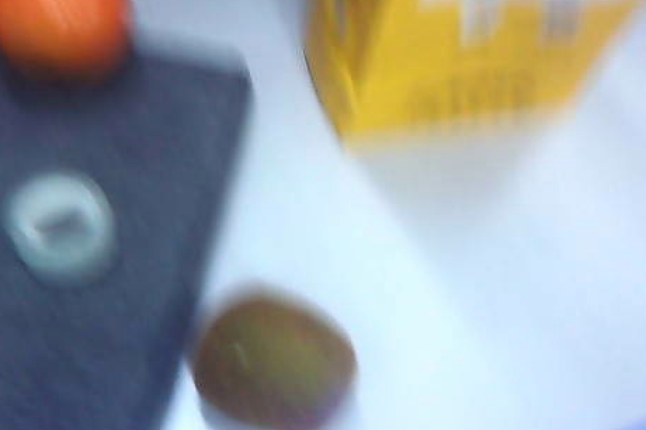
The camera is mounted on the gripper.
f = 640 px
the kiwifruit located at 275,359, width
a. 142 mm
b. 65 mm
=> b
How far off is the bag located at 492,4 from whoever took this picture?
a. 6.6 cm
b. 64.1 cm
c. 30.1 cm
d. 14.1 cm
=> c
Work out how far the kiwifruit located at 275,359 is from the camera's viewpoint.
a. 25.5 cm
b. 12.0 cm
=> a
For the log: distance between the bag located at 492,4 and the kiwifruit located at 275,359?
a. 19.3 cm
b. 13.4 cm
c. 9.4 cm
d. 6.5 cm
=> a
